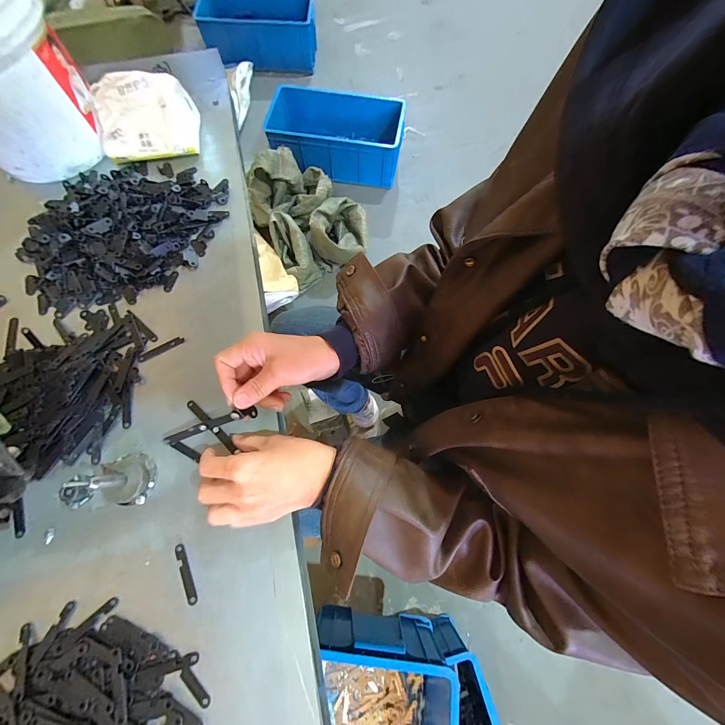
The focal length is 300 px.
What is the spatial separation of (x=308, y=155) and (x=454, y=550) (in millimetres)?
1568

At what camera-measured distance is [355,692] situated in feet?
2.372

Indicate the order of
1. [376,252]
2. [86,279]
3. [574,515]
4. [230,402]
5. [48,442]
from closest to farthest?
1. [574,515]
2. [230,402]
3. [48,442]
4. [86,279]
5. [376,252]

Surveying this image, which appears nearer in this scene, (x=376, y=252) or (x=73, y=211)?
(x=73, y=211)

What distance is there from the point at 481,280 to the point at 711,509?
7.29 inches

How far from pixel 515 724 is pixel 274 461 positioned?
130.6cm

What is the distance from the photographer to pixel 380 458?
0.903 ft

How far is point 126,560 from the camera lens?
0.940 ft

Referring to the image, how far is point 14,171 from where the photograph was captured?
0.414m

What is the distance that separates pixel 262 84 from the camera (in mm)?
1658

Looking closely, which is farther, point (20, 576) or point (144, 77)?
point (144, 77)

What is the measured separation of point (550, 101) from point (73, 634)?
559mm

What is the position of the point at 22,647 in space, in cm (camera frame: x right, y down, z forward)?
(-29.5, 24.7, 26.4)

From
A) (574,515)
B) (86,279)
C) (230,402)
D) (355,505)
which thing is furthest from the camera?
(86,279)

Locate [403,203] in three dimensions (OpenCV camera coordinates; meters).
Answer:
(0.197, -0.758, 1.449)

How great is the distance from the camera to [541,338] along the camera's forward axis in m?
0.196

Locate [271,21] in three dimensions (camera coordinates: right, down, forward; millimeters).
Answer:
(-464, -1743, 1558)

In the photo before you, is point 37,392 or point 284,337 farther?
point 37,392

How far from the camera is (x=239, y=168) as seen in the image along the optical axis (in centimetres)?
44.8

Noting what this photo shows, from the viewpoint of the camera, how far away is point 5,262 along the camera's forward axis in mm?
395

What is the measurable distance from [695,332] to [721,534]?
0.085 meters

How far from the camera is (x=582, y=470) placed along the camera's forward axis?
175 millimetres

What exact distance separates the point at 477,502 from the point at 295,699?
0.227 meters
